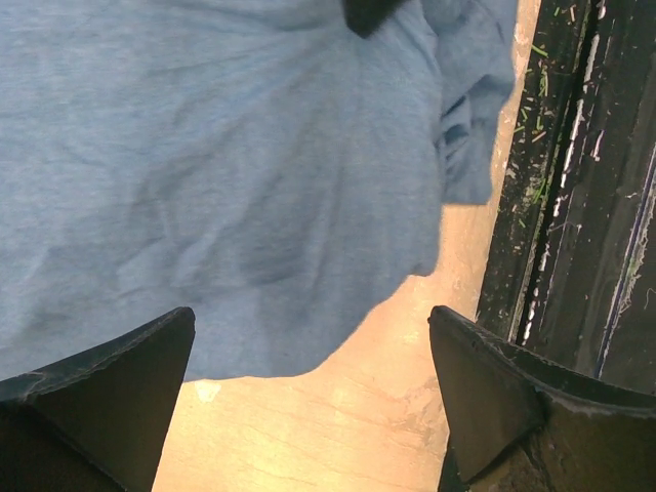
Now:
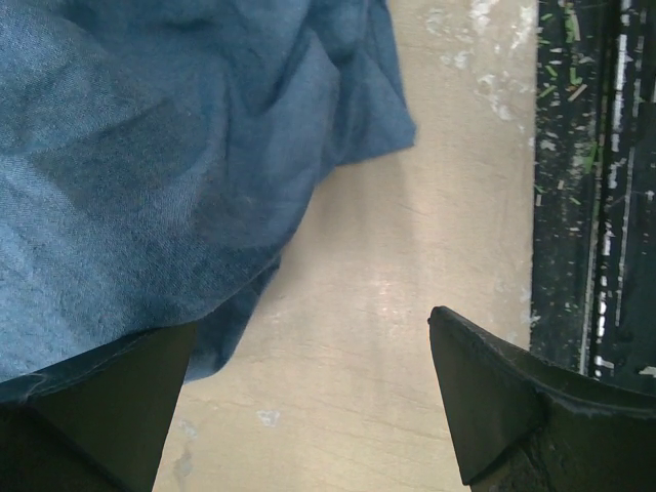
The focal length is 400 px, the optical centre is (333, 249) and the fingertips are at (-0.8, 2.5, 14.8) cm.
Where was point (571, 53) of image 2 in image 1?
[540, 105]
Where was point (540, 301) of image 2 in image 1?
[482, 305]
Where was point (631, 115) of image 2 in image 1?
[578, 162]
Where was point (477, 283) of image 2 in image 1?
[439, 277]
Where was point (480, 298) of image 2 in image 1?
[439, 292]
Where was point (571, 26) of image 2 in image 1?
[543, 84]
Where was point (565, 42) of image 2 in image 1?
[537, 95]
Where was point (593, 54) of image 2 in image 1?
[555, 110]
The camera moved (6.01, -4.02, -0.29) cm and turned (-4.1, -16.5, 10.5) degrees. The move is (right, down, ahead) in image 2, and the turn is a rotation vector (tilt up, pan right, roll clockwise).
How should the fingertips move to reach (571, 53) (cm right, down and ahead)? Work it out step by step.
In image 1: (540, 105)
Lens distortion: small
Corrected for the turn = (540, 105) rotated by (4.1, 16.5, -10.5) degrees = (684, -22)
Disparity in x = 684 - 571 = 113 px
Pixels from centre = 684 - 333 = 351 px
Depth = (focal length · move right - pixels from centre · move ahead) / disparity = (400 · 6.01 - 351 · (-0.29)) / 113 = (2404 - (-101.79)) / 113 = 2505.79 / 113 = 22.2 cm
Right of the camera ≈ 13.5 cm
Down from the camera ≈ -11.0 cm
Offset = (right, down, depth) - fingertips = (13.5, -11.0, 22.2) - (-0.8, 2.5, 14.8) = (14.3, -13.5, 7.4) cm
If I closed now, would that point be between the fingertips? no
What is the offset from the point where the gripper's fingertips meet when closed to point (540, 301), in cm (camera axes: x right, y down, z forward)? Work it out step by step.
In image 1: (482, 305)
Lens distortion: small
Corrected for the turn = (482, 305) rotated by (4.1, 16.5, -10.5) degrees = (639, 239)
Disparity in x = 639 - 540 = 99 px
Pixels from centre = 639 - 333 = 306 px
Depth = (focal length · move right - pixels from centre · move ahead) / disparity = (400 · 6.01 - 306 · (-0.29)) / 99 = (2404 - (-88.74)) / 99 = 2492.74 / 99 = 25.2 cm
Right of the camera ≈ 13.2 cm
Down from the camera ≈ 3.3 cm
Offset = (right, down, depth) - fingertips = (13.2, 3.3, 25.2) - (-0.8, 2.5, 14.8) = (14.0, 0.8, 10.4) cm
If I closed now, would that point be between the fingertips? no
